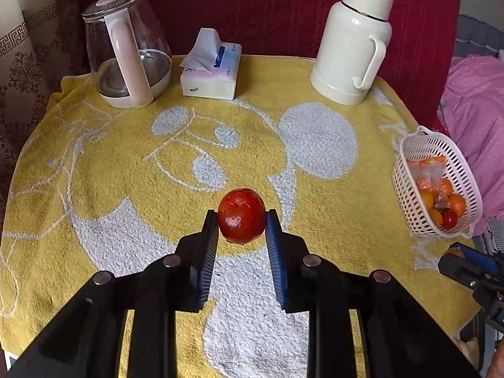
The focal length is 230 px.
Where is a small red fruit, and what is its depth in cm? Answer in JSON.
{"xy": [242, 217], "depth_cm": 11.2}
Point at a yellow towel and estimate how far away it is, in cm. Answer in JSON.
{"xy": [107, 188], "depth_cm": 27.8}
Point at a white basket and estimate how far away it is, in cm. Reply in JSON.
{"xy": [417, 145], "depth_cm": 29.2}
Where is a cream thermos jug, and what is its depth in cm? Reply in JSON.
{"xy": [356, 36], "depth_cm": 30.9}
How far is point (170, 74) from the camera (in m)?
0.393
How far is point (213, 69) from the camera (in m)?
0.366
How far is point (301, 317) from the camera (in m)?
0.202
